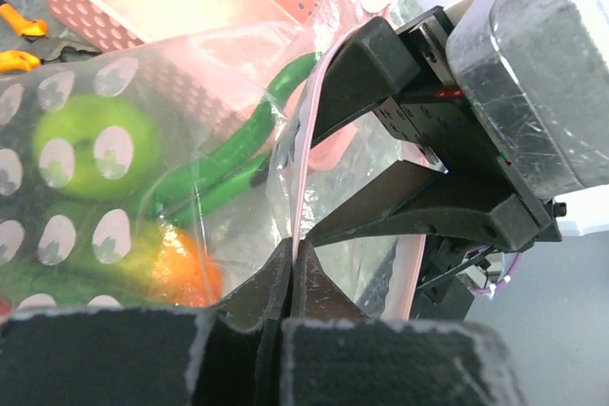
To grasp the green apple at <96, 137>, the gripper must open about eight centimetres.
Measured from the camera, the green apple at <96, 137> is twenty-four centimetres away.
